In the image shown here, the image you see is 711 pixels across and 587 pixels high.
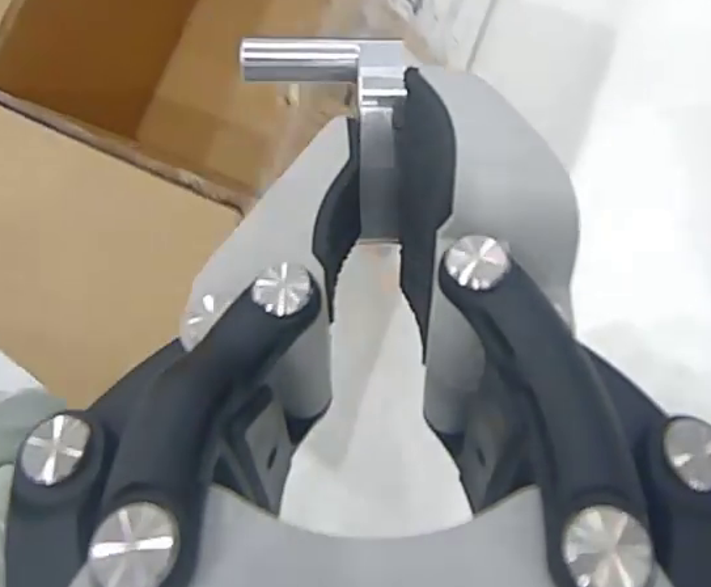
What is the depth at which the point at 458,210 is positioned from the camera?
0.323 feet

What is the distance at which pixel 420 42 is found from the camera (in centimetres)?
36.9

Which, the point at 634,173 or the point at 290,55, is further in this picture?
the point at 634,173

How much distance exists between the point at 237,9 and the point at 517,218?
528 millimetres

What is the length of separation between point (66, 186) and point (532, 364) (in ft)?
1.21

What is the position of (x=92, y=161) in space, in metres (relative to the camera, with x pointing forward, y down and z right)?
(0.375, -0.077, -0.161)

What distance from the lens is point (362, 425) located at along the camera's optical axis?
0.46 meters

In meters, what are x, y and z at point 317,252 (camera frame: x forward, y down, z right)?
(0.100, -0.006, -0.007)

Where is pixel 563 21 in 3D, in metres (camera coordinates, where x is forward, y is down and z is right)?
(0.407, -0.188, 0.145)

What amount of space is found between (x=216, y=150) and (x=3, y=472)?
1.738ft

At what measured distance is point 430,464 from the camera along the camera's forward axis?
43.3cm

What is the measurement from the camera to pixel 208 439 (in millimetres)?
76

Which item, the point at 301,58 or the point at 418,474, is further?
the point at 418,474

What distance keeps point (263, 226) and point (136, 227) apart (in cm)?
26.9

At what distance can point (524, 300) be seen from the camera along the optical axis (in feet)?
0.27

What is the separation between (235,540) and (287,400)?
0.03 m

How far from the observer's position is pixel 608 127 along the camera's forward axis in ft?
1.28

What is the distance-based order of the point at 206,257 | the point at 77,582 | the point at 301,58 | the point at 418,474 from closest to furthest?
1. the point at 77,582
2. the point at 301,58
3. the point at 206,257
4. the point at 418,474

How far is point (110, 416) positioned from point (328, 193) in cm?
4.6

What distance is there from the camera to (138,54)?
1.793 feet

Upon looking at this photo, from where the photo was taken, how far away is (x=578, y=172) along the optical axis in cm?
39.8

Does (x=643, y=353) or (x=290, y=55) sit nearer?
(x=290, y=55)

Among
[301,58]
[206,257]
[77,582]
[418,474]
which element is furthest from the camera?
[418,474]
